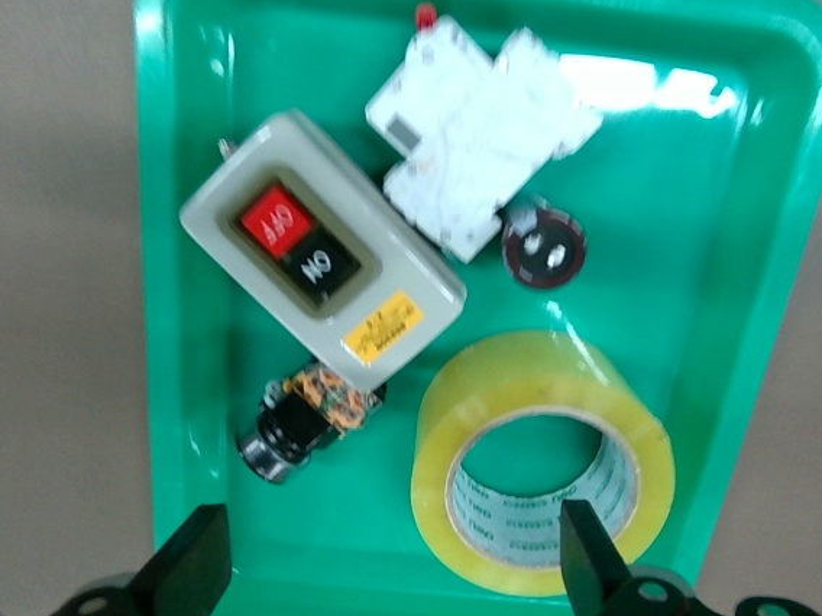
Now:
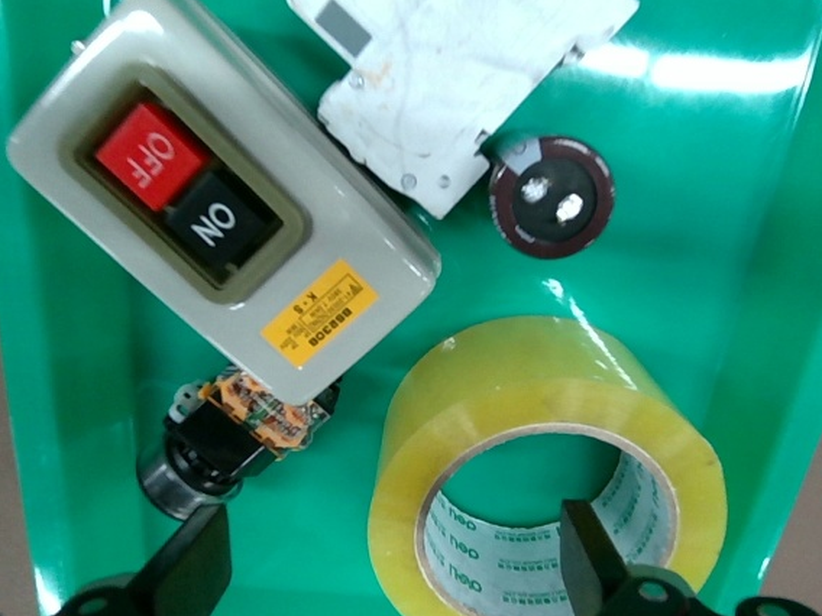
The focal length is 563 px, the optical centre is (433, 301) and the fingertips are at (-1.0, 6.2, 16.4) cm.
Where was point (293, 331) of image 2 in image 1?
[364, 339]
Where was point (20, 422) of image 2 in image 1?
[156, 404]
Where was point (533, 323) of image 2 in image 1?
[532, 334]
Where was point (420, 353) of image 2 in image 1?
[447, 358]
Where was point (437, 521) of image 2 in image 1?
[460, 488]
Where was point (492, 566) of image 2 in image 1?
[501, 523]
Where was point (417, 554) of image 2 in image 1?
[447, 505]
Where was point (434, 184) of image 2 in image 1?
[463, 238]
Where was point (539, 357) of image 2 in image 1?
[536, 359]
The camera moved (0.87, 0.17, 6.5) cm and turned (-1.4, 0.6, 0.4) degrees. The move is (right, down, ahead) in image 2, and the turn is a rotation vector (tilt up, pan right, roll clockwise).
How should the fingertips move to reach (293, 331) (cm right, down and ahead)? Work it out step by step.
In image 1: (364, 339)
Lens distortion: small
With the camera's turn undone = (364, 339) rotated by (1.4, -0.6, -0.4) degrees = (358, 326)
Shift in x = 358 − 293 = 65 px
Pixels from centre = 358 − 433 = -75 px
Depth = (focal length × move right − pixels from centre × move ahead) ÷ shift = (563 × 0.87 − (-75) × 6.5) ÷ 65 = (489.81 − (-487.5)) ÷ 65 = 977.31 ÷ 65 = 15.0 cm
Right of the camera = (x − centre x) × depth ÷ focal length = (293 − 433) × 15.0 ÷ 563 = -3.7 cm
Down from the camera = (y − centre y) × depth ÷ focal length = (331 − 301) × 15.0 ÷ 563 = 0.8 cm
From the fingertips = (right, down, depth) − fingertips = (-3.7, 0.8, 15.0) − (-1.0, 6.2, 16.4) = (-2.7, -5.4, -1.4) cm
Is that point where the fingertips would close? no
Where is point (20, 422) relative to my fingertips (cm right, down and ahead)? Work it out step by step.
In image 1: (156, 404)
Lens distortion: small
With the camera's turn undone = (156, 404) rotated by (1.4, -0.6, -0.4) degrees = (151, 392)
Shift in x = 151 − 20 = 131 px
Pixels from centre = 151 − 433 = -282 px
Depth = (focal length × move right − pixels from centre × move ahead) ÷ shift = (563 × 0.87 − (-282) × 6.5) ÷ 131 = (489.81 − (-1833)) ÷ 131 = 2322.81 ÷ 131 = 17.7 cm
Right of the camera ≈ -13.1 cm
Down from the camera ≈ 3.9 cm
From the fingertips = (right, down, depth) − fingertips = (-13.1, 3.9, 17.7) − (-1.0, 6.2, 16.4) = (-12.1, -2.3, 1.3) cm
Is that point where the fingertips would close? no
